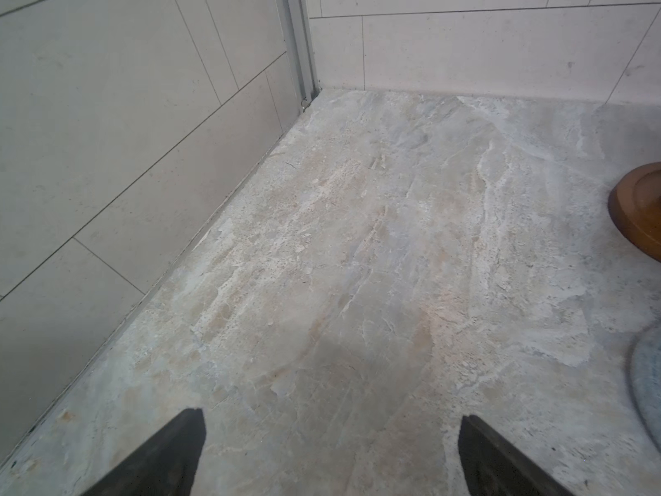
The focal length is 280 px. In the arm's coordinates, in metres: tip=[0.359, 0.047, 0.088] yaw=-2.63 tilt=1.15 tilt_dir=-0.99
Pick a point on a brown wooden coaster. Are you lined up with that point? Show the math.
Brown wooden coaster: at (642, 207)
Going straight down, the gripper lands at: (350, 458)
Gap right in the picture ≈ 0.233 m
Gap up in the picture ≈ 0.146 m
Picture right, in the arm's axes = (cos(yaw), sin(yaw)) = (cos(-2.63), sin(-2.63)) = (-0.872, -0.490)
Picture up, in the arm's axes = (-sin(yaw), cos(yaw)) = (0.490, -0.872)
Move = gap right * picture right + gap up * picture up = 0.233 * (-0.872, -0.490) + 0.146 * (0.490, -0.872) = (-0.132, -0.241) m
Goal = tip + move = (0.359, 0.047) + (-0.132, -0.241) = (0.227, -0.194) m
Length of the move = sqrt((-0.132)^2 + (-0.241)^2) = 0.275 m
Lined up (within 0.02 m)? 0.275 >= 0.02, so no
